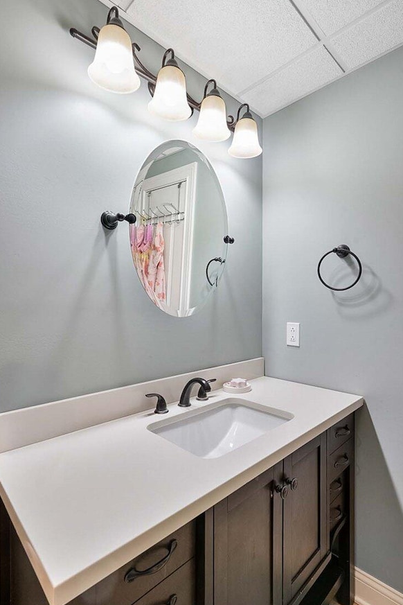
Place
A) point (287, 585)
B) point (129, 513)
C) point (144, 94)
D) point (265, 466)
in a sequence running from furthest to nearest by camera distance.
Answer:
point (144, 94)
point (287, 585)
point (265, 466)
point (129, 513)

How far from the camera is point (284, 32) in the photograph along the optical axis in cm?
131

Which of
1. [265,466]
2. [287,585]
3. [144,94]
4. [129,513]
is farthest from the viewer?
[144,94]

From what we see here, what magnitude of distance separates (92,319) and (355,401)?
1.14 metres

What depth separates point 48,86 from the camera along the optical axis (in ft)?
3.46

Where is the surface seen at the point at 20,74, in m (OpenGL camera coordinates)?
(-0.54, 0.68, -1.00)

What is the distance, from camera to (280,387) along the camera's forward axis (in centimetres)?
164

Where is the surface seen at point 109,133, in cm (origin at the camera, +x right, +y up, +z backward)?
(-34, 61, -120)

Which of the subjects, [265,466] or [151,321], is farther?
[151,321]

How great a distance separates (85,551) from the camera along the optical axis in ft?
1.84

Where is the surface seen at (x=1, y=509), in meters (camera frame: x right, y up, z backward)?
(-0.56, -0.58, -0.90)

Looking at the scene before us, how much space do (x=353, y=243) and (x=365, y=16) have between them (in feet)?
2.77

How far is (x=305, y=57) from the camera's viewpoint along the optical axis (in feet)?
4.74

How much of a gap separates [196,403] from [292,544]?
1.92 ft

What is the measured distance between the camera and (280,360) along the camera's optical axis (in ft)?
5.89

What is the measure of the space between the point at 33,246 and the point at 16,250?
0.17 feet

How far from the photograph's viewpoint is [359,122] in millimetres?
1527

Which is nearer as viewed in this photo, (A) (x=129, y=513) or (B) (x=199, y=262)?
(A) (x=129, y=513)

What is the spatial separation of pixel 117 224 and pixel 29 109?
423 mm

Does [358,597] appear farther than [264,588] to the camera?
Yes

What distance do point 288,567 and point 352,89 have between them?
1.98m

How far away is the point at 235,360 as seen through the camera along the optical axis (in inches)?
67.1

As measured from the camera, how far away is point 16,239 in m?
0.98
